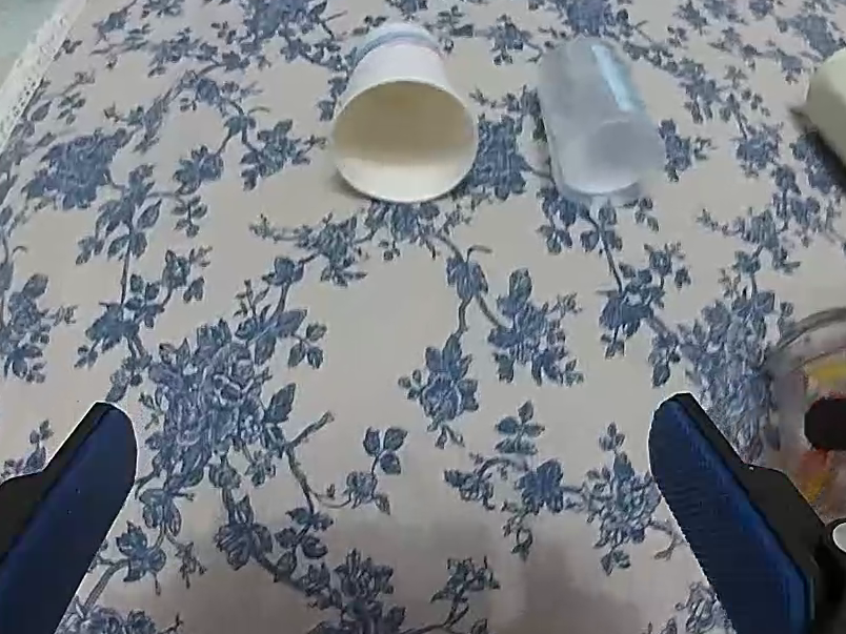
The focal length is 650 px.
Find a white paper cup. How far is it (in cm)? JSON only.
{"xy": [404, 138], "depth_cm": 30.7}
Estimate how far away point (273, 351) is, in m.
0.268
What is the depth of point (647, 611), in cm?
19.2
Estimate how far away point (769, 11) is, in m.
0.495
